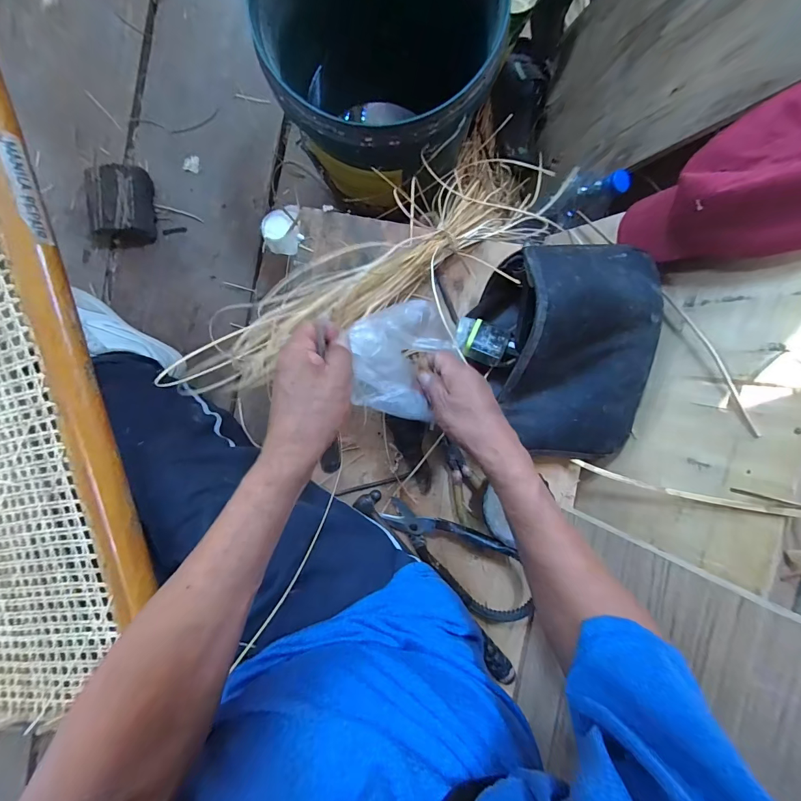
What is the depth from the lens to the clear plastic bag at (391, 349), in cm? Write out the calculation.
Edges: (408, 299), (408, 420)
Real size across the view ≈ 12.0 cm
Apparent size = 420 - 299 = 121 px
Focal length ≈ 370 px
Depth = focal length * real size / apparent size = 370 * 12.0 / 121 = 36.7 cm
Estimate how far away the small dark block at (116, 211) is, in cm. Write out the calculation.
Edges: (120, 164), (120, 248)
Real size across the view ≈ 15.4 cm
Apparent size = 248 - 164 = 84 px
Depth = focal length * real size / apparent size = 370 * 15.4 / 84 = 67.8 cm
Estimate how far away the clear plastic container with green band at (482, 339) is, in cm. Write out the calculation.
Edges: (456, 331), (515, 355)
Real size across the view ≈ 7.3 cm
Apparent size = sqrt((515 - 456)^2 + (355 - 331)^2) = 64 px
Depth = focal length * real size / apparent size = 370 * 7.3 / 64 = 42.2 cm
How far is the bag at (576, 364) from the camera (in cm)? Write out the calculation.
Edges: (567, 244), (567, 458)
Real size across the view ≈ 23.5 cm
Apparent size = 458 - 244 = 214 px
Depth = focal length * real size / apparent size = 370 * 23.5 / 214 = 40.6 cm
